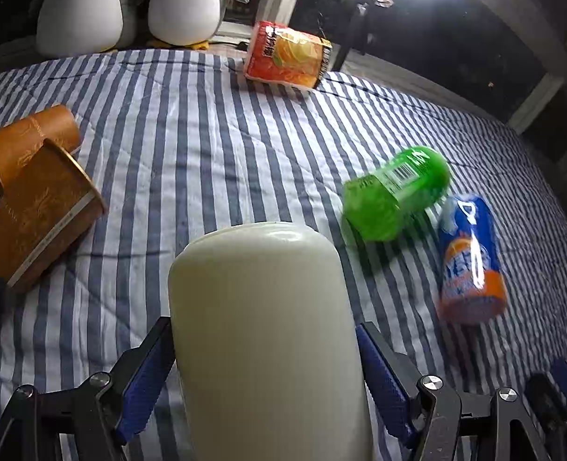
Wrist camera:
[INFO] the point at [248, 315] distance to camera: 8.4 cm
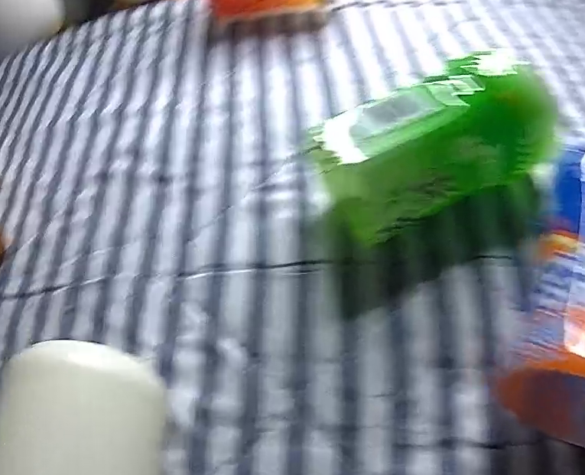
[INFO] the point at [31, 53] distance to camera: 44.4 cm
